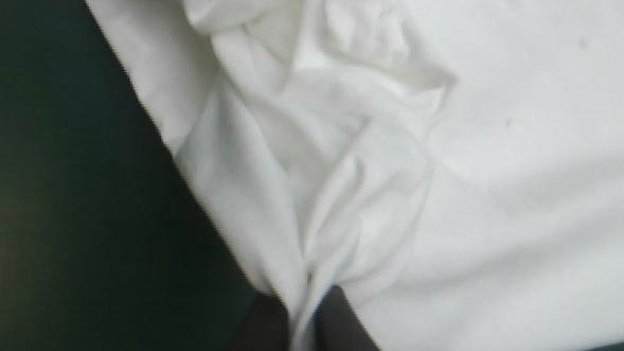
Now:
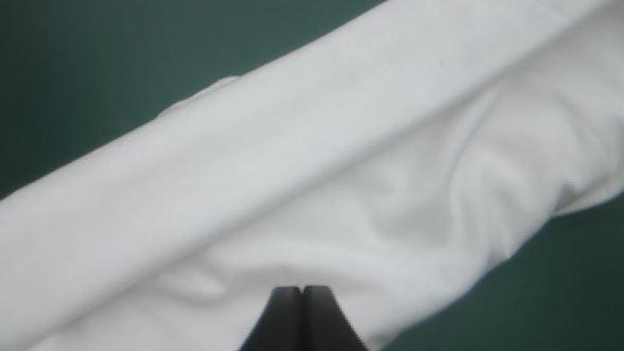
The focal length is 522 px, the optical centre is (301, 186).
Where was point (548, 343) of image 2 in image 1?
out of view
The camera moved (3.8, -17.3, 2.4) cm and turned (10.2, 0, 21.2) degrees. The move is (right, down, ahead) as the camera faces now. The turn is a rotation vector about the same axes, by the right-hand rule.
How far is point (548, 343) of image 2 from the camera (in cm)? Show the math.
Same point in image 1: out of view, so can't triangulate
Depth by eye: about 25.2 cm
